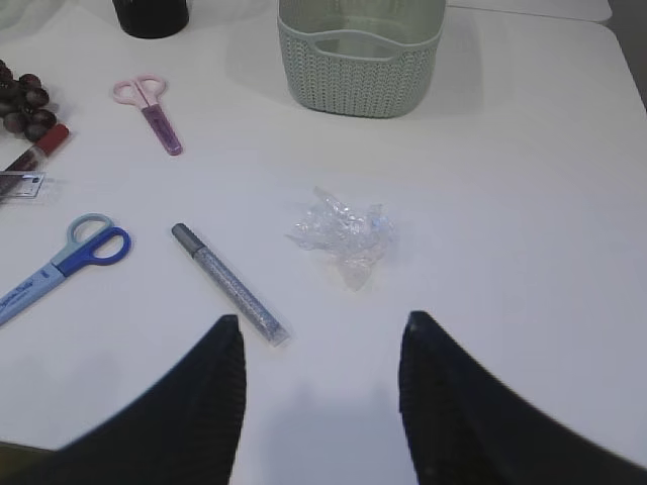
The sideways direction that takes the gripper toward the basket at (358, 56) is right.
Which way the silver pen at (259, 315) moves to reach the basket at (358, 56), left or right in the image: right.
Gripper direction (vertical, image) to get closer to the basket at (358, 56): up.
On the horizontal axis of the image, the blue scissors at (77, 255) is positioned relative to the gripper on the left.
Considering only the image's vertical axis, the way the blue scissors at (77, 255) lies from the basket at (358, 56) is down.
